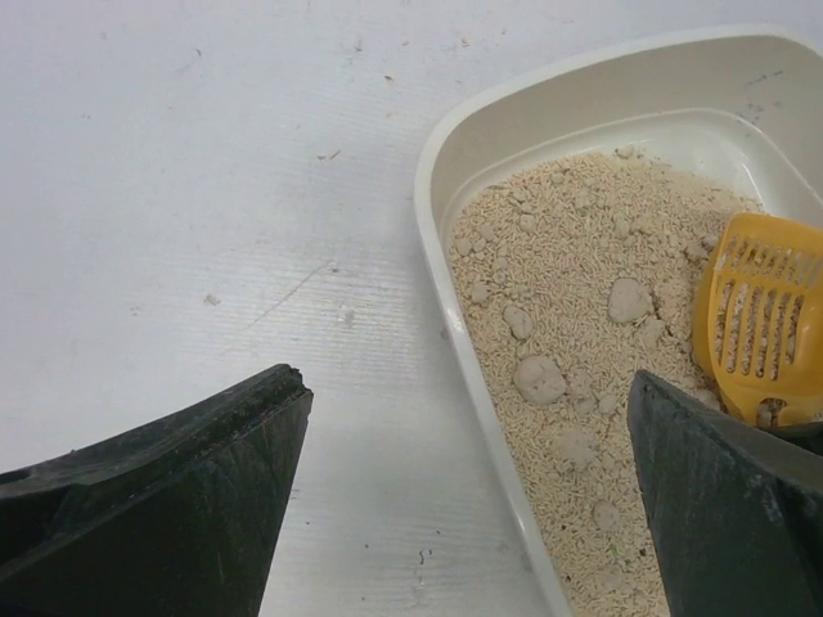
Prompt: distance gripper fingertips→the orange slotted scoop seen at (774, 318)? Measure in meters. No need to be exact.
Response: about 0.28 m

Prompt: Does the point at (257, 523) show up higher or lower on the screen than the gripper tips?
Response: lower

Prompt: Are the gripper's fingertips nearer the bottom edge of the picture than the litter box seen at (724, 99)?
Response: yes

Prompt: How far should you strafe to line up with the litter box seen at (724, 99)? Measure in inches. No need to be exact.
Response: right by 6 in

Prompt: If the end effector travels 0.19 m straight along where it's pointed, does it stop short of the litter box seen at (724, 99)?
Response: yes

